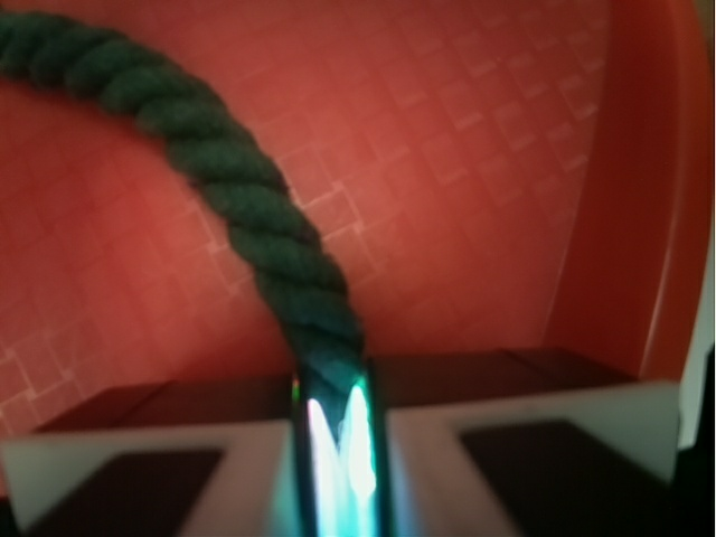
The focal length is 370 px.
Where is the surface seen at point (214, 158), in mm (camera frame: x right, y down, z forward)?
(-27, -25, 79)

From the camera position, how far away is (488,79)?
3.46 inches

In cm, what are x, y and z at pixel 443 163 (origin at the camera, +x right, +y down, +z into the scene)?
(2.5, -2.6, 8.7)

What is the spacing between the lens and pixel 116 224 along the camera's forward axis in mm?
83

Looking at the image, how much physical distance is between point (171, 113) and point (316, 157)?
33 millimetres

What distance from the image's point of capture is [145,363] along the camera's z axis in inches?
3.26

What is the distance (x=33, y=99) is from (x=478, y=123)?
0.357 feet

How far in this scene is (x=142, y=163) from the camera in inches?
3.28

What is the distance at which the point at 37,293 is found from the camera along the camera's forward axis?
0.268ft

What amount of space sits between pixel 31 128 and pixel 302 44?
68 mm

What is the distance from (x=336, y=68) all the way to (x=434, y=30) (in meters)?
0.027

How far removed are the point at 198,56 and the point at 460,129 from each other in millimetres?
64

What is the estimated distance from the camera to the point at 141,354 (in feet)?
0.272

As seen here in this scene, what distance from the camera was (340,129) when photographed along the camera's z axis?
0.086 metres

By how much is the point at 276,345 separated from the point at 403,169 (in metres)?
0.050

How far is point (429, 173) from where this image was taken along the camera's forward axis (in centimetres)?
8.7

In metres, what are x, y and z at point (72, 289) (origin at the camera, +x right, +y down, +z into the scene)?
(-0.062, 0.004, 0.082)

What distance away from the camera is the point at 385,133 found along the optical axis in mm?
86
